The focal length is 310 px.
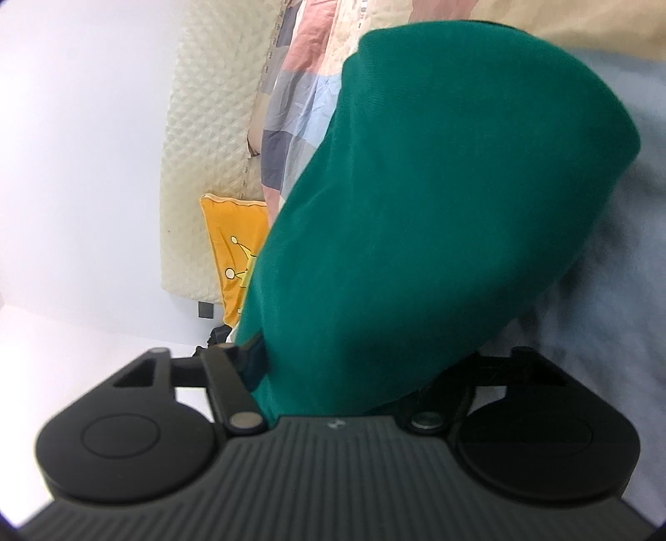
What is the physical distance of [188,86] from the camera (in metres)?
0.914

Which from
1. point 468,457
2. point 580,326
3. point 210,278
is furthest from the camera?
point 210,278

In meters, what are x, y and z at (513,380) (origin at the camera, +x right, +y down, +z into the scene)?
(0.051, 0.036, 0.075)

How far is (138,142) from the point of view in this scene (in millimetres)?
1029

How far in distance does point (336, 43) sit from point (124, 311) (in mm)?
1670

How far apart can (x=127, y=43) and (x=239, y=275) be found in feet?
3.622

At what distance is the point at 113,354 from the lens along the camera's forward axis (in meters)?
1.358

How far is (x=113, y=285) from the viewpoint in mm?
1332

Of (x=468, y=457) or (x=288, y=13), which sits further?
(x=288, y=13)

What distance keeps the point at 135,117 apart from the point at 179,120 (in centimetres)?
23.9

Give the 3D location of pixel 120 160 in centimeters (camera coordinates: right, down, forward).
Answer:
(-94.3, -41.8, 104.5)

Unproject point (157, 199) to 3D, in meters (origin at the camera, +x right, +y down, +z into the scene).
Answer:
(-0.793, -0.252, 1.176)

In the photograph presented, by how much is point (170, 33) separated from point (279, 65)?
0.556 metres

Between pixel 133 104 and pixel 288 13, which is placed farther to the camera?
pixel 133 104

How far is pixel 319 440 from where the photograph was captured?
53mm

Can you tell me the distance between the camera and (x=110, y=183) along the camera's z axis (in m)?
1.081

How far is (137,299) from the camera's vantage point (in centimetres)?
140.8

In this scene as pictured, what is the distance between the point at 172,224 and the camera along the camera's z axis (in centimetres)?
118.4

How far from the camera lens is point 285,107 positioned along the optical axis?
0.721 meters

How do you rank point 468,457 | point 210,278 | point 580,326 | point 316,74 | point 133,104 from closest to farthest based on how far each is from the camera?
point 468,457 → point 580,326 → point 316,74 → point 133,104 → point 210,278

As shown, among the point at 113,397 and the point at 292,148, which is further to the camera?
the point at 292,148

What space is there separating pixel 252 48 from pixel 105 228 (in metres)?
1.058

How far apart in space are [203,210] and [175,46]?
688 mm
